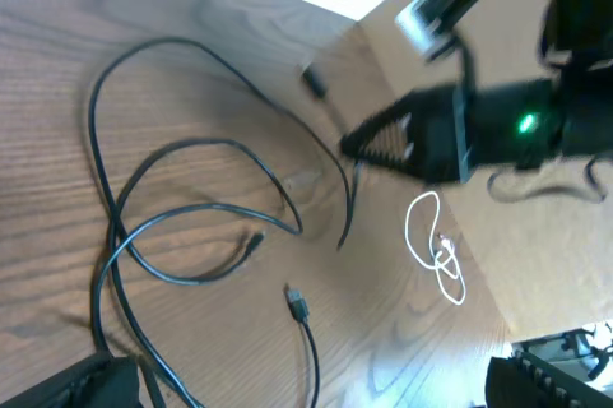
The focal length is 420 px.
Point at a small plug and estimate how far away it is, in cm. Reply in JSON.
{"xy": [296, 301], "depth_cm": 41.2}
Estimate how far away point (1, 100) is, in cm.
27.2
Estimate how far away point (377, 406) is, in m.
0.46
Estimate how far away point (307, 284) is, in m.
0.45
